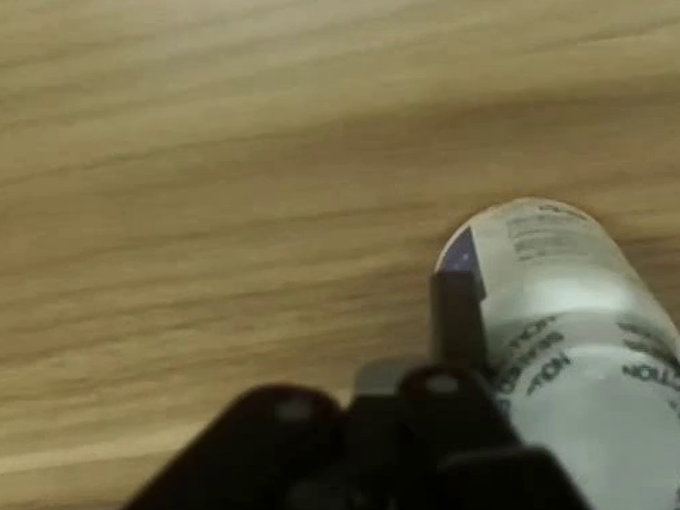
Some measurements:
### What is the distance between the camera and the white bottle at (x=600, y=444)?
~15.6 cm.

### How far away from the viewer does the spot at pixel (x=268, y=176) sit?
~23.6 cm.

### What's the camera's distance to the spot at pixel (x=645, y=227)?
~23.2 cm.

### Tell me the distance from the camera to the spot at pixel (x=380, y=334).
~24.5 cm.

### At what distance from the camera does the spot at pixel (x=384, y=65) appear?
~22.6 cm.

